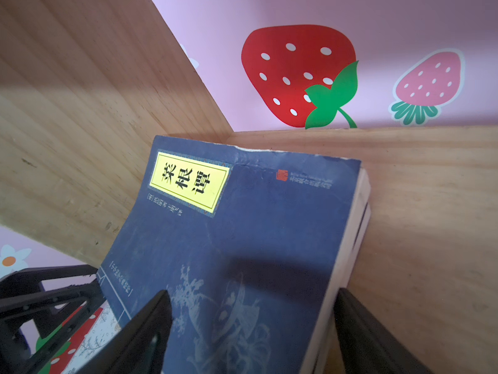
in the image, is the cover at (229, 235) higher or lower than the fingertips The cover at (229, 235) is higher in the image.
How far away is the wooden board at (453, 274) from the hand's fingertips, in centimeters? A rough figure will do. Close to 9 centimeters.
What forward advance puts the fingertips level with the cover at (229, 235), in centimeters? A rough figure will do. 3 centimeters forward.
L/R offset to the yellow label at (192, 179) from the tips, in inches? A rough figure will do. My estimate is 2 inches to the left.
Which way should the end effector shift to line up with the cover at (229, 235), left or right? Left, that's it.
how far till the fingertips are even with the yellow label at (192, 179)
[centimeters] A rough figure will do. 9 centimeters more.
